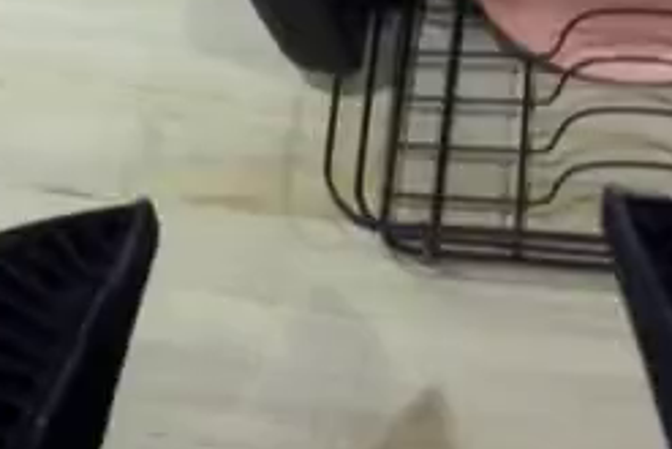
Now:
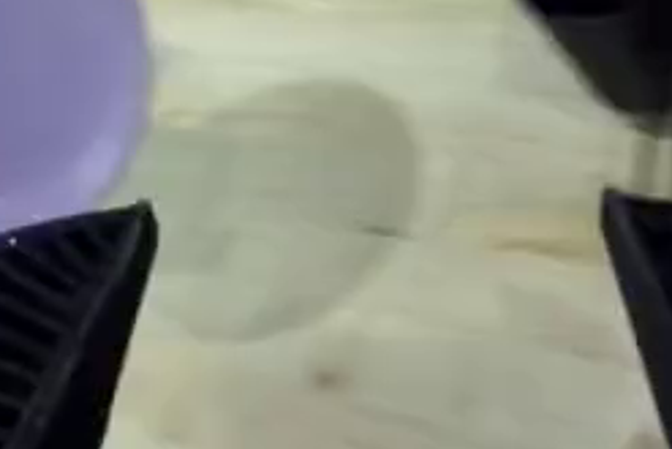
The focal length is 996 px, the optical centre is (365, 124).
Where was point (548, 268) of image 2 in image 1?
[241, 222]
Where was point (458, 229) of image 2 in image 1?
[149, 186]
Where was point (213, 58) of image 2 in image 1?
out of view
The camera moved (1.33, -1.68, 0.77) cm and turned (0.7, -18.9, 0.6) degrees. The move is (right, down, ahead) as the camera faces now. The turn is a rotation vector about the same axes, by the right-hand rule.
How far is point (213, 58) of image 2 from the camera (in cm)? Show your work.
Same point in image 1: out of view, so can't triangulate
Depth by eye ≈ 64.9 cm
